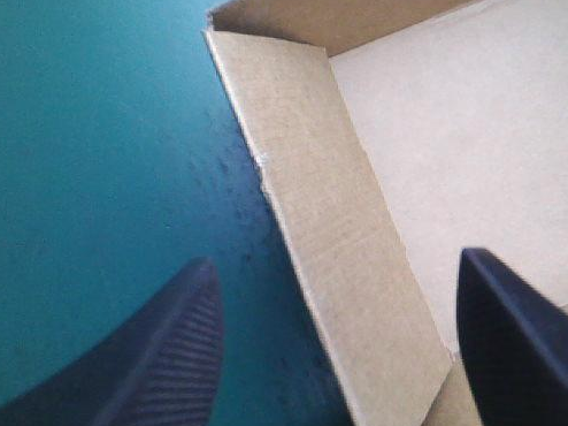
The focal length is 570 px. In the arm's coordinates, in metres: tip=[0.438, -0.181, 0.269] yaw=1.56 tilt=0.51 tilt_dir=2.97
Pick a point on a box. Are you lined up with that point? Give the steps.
Box: at (477, 75)
Going straight down, the gripper lands at: (305, 252)
Offset right in the picture ≈ 0.106 m
Offset up in the picture ≈ 0.102 m
Picture right, in the arm's axes = (cos(yaw), sin(yaw)) = (cos(1.56), sin(1.56)) = (0.011, 1.000)
Picture up, in the arm's axes = (-sin(yaw), cos(yaw)) = (-1.000, 0.011)
Move = offset right * picture right + offset up * picture up = 0.106 * (0.011, 1.000) + 0.102 * (-1.000, 0.011) = (-0.101, 0.107) m
New position = tip + move = (0.438, -0.181) + (-0.101, 0.107) = (0.337, -0.074) m
Length of the move = sqrt((-0.101)^2 + 0.107^2) = 0.147 m
Lined up (within 0.02 m)? 0.147 >= 0.02, so no
